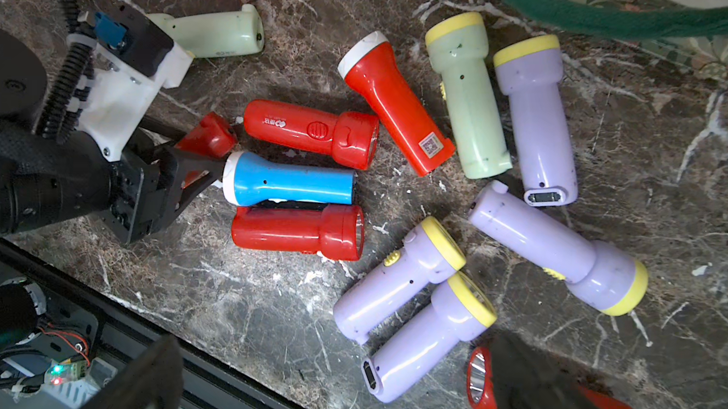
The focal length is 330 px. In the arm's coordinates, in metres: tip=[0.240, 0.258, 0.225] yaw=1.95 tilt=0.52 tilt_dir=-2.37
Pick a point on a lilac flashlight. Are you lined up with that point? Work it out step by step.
Lilac flashlight: pixel (429, 259)
Spot straight below the gripper: (386, 229)
Offset right in the picture ≈ 0.038 m
Offset up in the picture ≈ -0.014 m
Picture right, in the arm's axes = (cos(yaw), sin(yaw)) = (cos(1.95), sin(1.95)) = (-0.370, 0.929)
Picture up, in the arm's axes = (-sin(yaw), cos(yaw)) = (-0.929, -0.370)
Move = offset right · picture right + offset up · picture up = 0.038 · (-0.370, 0.929) + (-0.014) · (-0.929, -0.370) = (-0.001, 0.040) m
New position = tip + move = (0.240, 0.258) + (-0.001, 0.040) = (0.239, 0.298) m
Distance to move = √((-0.001)² + 0.040²) = 0.040 m
Lined up (within 0.02 m)? 0.040 ≥ 0.02, so no
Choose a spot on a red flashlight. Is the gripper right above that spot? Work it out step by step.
Red flashlight: pixel (290, 125)
Spot straight below the gripper: (386, 229)
Offset right in the picture ≈ -0.080 m
Offset up in the picture ≈ 0.086 m
Picture right, in the arm's axes = (cos(yaw), sin(yaw)) = (cos(1.95), sin(1.95)) = (-0.370, 0.929)
Picture up, in the arm's axes = (-sin(yaw), cos(yaw)) = (-0.929, -0.370)
Move = offset right · picture right + offset up · picture up = -0.080 · (-0.370, 0.929) + 0.086 · (-0.929, -0.370) = (-0.050, -0.106) m
New position = tip + move = (0.240, 0.258) + (-0.050, -0.106) = (0.190, 0.152) m
Distance to move = √((-0.050)² + (-0.106)²) = 0.117 m
Lined up (within 0.02 m)? 0.117 ≥ 0.02, so no
